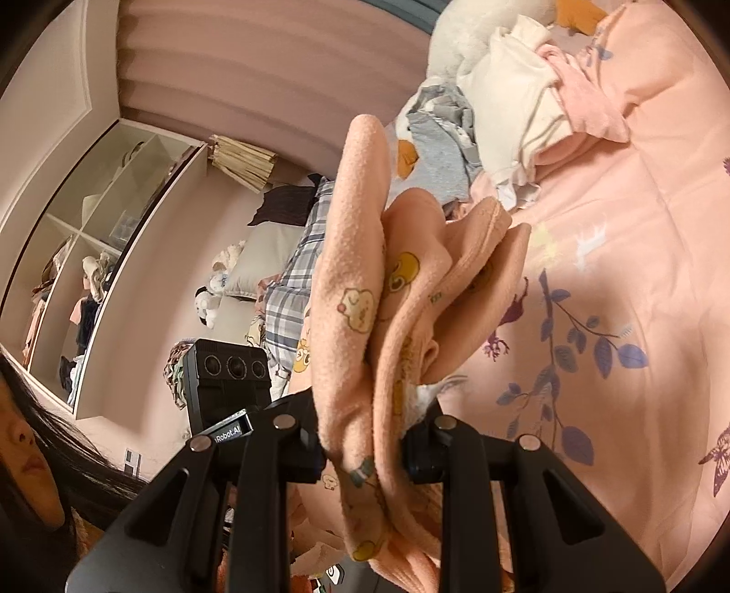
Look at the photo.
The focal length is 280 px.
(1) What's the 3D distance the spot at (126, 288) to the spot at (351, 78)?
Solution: Looks like 1.471 m.
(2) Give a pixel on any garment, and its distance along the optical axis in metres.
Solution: (365, 292), 0.079 m
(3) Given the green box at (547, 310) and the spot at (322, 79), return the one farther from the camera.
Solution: I can't spot any green box.
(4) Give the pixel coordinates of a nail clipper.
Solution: I can't answer that: there isn't a nail clipper in the photo.
